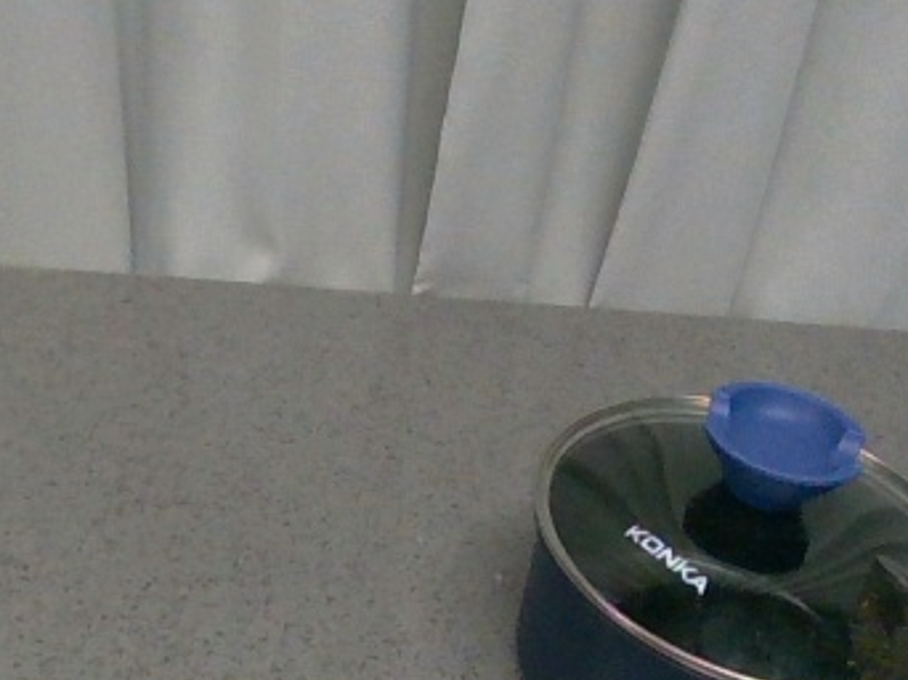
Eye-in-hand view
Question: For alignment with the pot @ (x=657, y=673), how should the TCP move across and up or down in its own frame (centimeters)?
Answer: 11.1 cm right and 20.1 cm down.

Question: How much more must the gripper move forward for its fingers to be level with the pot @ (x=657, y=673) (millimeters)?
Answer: 192 mm.

